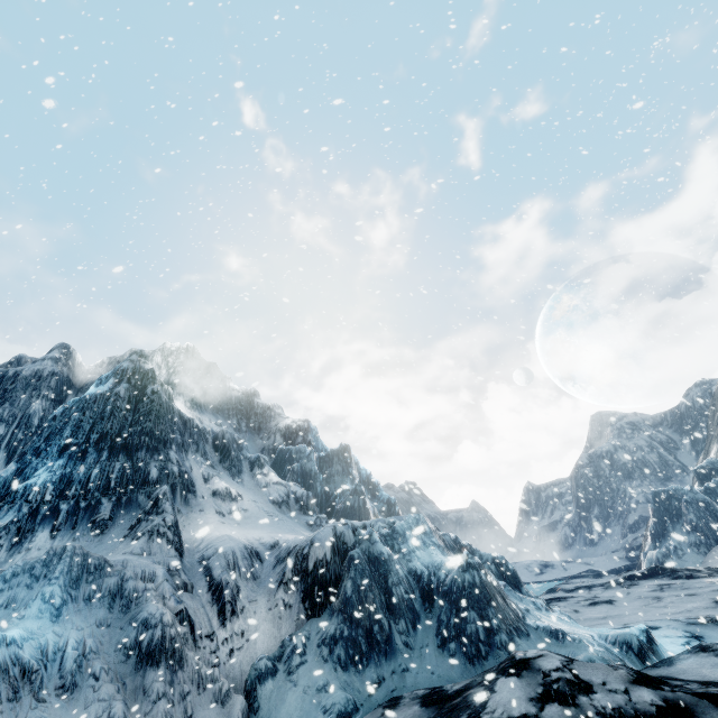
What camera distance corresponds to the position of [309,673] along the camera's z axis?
10.1 m

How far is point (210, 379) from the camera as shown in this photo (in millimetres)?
41344

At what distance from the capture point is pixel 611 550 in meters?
60.3

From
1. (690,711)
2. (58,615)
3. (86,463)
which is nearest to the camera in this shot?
(690,711)

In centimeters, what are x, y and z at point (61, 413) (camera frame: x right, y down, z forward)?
(-1781, 325, 2147)

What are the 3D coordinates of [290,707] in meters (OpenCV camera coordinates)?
(-1.76, 8.87, 9.14)

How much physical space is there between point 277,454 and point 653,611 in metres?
27.4

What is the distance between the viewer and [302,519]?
81.4 ft

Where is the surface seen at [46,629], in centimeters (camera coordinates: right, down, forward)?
(-723, 627, 830)

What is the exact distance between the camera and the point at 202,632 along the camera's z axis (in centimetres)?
1072

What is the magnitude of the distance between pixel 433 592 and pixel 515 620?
2663 millimetres

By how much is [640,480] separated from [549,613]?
256ft

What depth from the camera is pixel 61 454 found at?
19.3 metres

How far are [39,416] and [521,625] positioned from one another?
34400mm

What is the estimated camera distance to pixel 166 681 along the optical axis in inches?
333

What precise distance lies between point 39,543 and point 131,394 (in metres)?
10.0

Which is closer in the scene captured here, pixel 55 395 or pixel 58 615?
pixel 58 615

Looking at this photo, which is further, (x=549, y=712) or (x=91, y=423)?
(x=91, y=423)

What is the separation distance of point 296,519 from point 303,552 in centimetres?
1156

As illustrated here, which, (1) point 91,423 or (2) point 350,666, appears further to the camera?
(1) point 91,423

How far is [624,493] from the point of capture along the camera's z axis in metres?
72.4

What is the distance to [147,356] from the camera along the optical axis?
2756 cm

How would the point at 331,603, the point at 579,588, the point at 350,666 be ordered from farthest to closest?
the point at 579,588, the point at 331,603, the point at 350,666
